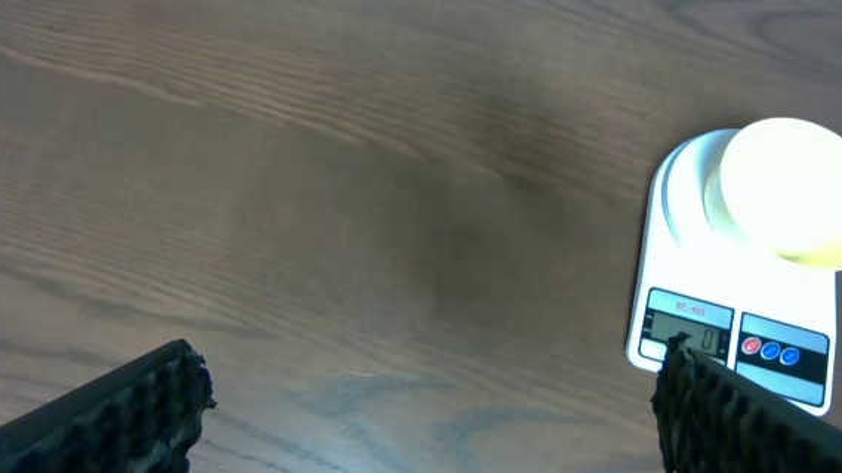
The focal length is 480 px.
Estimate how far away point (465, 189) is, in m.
0.430
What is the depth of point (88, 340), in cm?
37.8
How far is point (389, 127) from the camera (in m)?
0.452
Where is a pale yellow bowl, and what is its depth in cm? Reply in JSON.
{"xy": [795, 197], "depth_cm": 38.3}
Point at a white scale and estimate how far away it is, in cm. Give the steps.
Location: (722, 293)
Edges: (641, 251), (834, 281)
Size in pixels = √((834 - 641)² + (281 - 251)²) = 195 px
Real size ≈ 15.4 cm
Depth = focal length · real size / size in pixels = 480 · 15.4 / 195 = 37.9 cm
